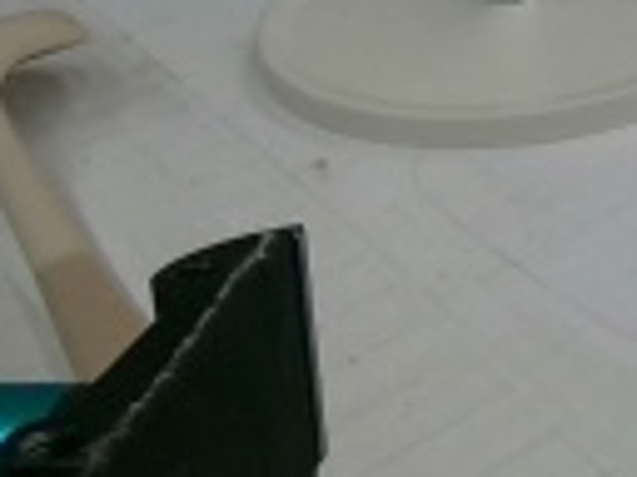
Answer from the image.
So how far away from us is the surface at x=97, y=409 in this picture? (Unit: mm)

75 mm or so.

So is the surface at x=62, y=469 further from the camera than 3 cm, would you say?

Yep

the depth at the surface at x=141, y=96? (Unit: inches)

Somewhere near 18.0 in.

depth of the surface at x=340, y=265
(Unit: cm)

The depth is 33.2 cm.

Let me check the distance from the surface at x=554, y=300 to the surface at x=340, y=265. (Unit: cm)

Somewhere around 6.8 cm.

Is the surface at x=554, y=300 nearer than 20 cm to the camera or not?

Nope

